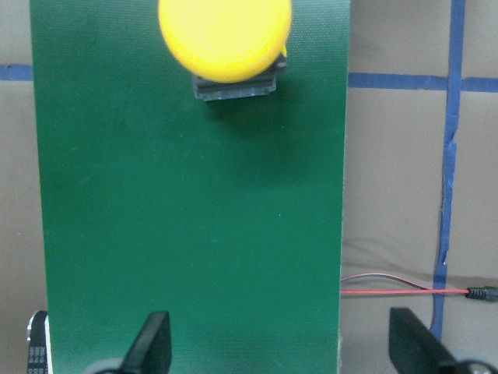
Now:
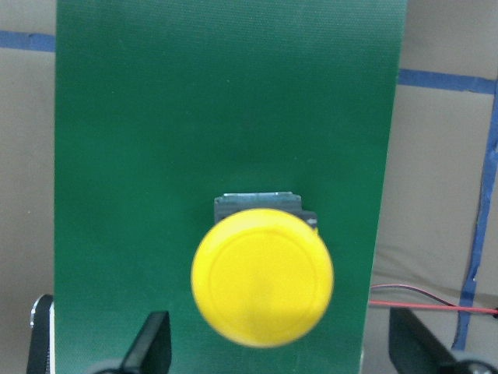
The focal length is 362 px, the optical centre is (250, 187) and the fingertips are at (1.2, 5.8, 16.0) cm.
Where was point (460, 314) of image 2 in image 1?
[434, 297]
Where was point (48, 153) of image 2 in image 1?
[33, 175]
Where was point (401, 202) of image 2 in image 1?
[370, 195]
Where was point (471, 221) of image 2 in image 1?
[436, 209]
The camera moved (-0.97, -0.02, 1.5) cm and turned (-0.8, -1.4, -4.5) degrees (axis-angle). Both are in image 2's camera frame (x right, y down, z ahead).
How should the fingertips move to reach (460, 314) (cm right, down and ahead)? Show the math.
Same point in image 1: (434, 297)
Lens distortion: small
With the camera's turn undone = (434, 297) rotated by (0.8, 1.4, 4.5) degrees = (435, 307)
Disparity in x = 435 - 460 = -25 px
Pixels from centre = 435 - 250 = 185 px
Depth = (focal length · move right - pixels from centre · move ahead) / disparity = (362 · (-0.97) - 185 · 1.5) / (-25) = (-351.14 - 277.5) / (-25) = -628.64 / (-25) = 25.1 cm
Right of the camera = (x - centre x) · depth / focal length = (460 - 250) · 25.1 / 362 = 14.6 cm
Down from the camera = (y - centre y) · depth / focal length = (314 - 187) · 25.1 / 362 = 8.8 cm
Offset = (right, down, depth) - fingertips = (14.6, 8.8, 25.1) - (1.2, 5.8, 16.0) = (13.4, 3.0, 9.1) cm
Between the fingers? no
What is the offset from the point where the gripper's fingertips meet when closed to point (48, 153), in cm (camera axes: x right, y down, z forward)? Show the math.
Same point in image 1: (33, 175)
Lens distortion: small
With the camera's turn undone = (33, 175) rotated by (0.8, 1.4, 4.5) degrees = (46, 154)
Disparity in x = 46 - 48 = -2 px, too small to triangulate
Depth ≈ 23.3 cm
Right of the camera = (x - centre x) · depth / focal length = (48 - 250) · 23.3 / 362 = -13.0 cm
Down from the camera = (y - centre y) · depth / focal length = (153 - 187) · 23.3 / 362 = -2.2 cm
Offset = (right, down, depth) - fingertips = (-13.0, -2.2, 23.3) - (1.2, 5.8, 16.0) = (-14.2, -8.0, 7.3) cm
Between the fingers? no
